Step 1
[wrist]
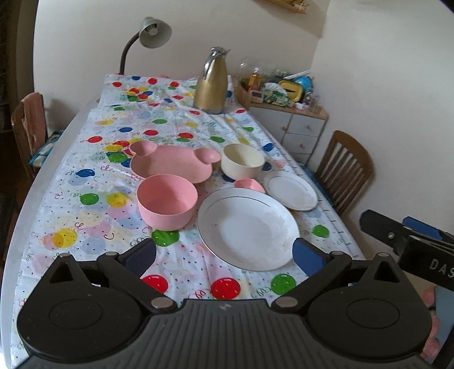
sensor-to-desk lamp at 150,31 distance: 69.6 cm
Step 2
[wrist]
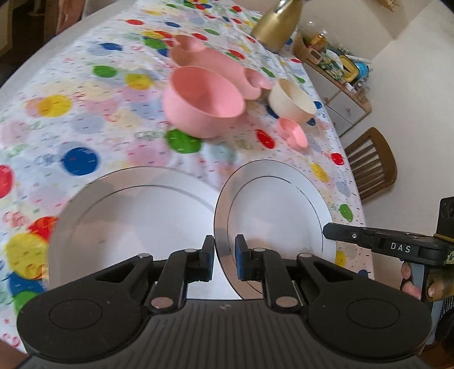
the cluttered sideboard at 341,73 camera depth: 91.4 cm
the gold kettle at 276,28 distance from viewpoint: 61.4 cm
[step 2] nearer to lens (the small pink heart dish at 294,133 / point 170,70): point 170,70
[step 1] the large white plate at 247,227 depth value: 44.1 cm
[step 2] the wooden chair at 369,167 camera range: 101.5 cm
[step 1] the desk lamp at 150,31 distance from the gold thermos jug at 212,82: 37.8 cm
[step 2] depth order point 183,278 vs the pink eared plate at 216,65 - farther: the pink eared plate at 216,65
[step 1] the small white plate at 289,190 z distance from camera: 57.2 cm
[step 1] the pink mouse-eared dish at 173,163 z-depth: 55.3 cm
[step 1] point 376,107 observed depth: 90.1 cm
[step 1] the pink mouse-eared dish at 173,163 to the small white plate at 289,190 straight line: 32.5 cm
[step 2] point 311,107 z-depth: 45.2 cm
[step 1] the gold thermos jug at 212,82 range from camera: 80.9 cm
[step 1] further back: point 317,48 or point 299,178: point 317,48
